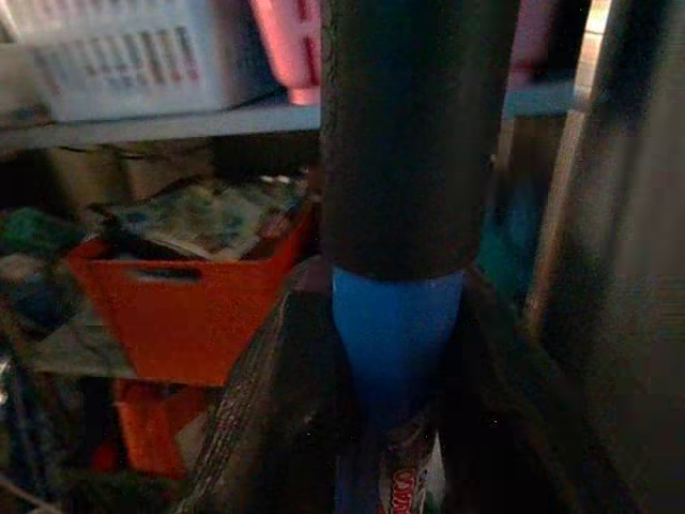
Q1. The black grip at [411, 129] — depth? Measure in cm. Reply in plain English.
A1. From where the picture was taken, the black grip at [411, 129] is about 5.5 centimetres away.

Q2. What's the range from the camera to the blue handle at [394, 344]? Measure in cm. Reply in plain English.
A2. In camera coordinates, the blue handle at [394, 344] has a depth of 6.4 centimetres.

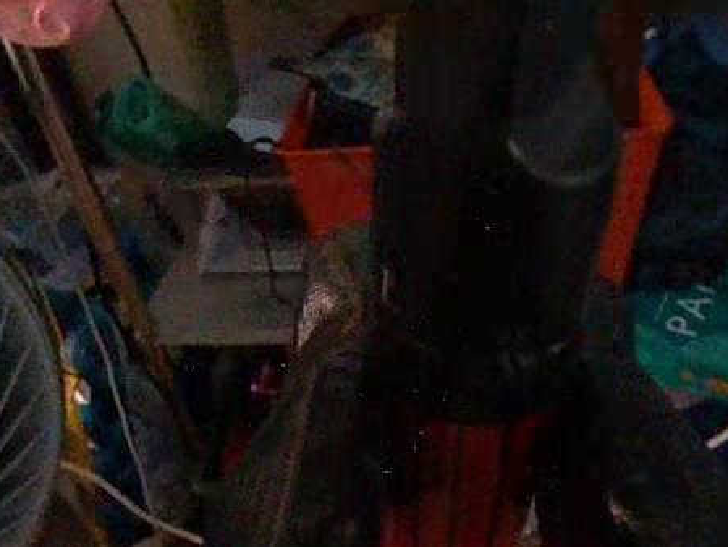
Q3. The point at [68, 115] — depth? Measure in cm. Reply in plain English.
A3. From where the picture was taken, the point at [68, 115] is about 55.9 centimetres away.

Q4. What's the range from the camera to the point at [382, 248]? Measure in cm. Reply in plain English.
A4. In camera coordinates, the point at [382, 248] has a depth of 6.4 centimetres.

